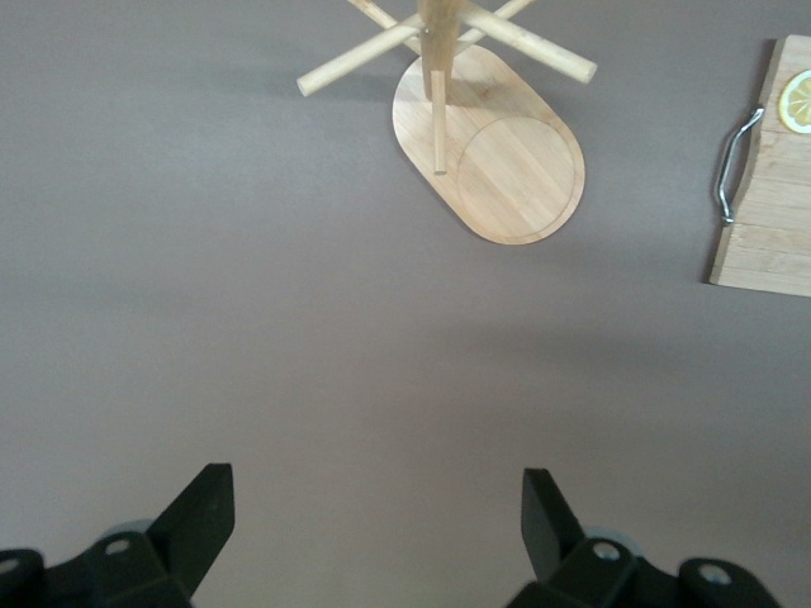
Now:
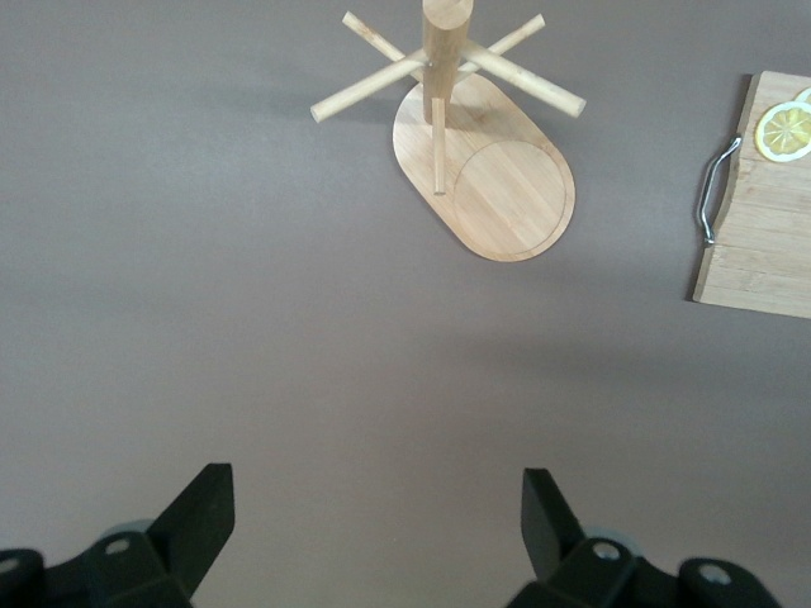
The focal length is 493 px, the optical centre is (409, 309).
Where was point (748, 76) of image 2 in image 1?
[771, 41]
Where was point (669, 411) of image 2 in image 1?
[684, 397]
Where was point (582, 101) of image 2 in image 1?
[592, 66]
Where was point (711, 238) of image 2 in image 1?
[730, 217]
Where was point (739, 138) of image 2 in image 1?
[761, 109]
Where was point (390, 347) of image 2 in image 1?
[394, 335]
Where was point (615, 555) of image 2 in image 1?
on the gripper
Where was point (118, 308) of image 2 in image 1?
[115, 298]
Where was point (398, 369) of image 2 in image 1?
[402, 357]
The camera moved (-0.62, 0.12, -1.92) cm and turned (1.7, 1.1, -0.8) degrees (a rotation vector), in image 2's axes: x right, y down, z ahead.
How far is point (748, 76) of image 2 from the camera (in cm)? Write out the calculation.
Same point in image 1: (771, 41)
Lens distortion: small
Corrected for the turn = (771, 41) rotated by (-1.7, -1.1, 0.8) degrees = (755, 68)
Shift in y = 68 − 76 = -8 px, too small to triangulate
Depth ≈ 50.6 cm
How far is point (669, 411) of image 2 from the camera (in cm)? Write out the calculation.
Same point in image 1: (684, 397)
Lens distortion: small
Corrected for the turn = (684, 397) rotated by (-1.7, -1.1, 0.8) degrees = (672, 415)
Shift in y = 415 − 411 = 4 px, too small to triangulate
Depth ≈ 58.0 cm
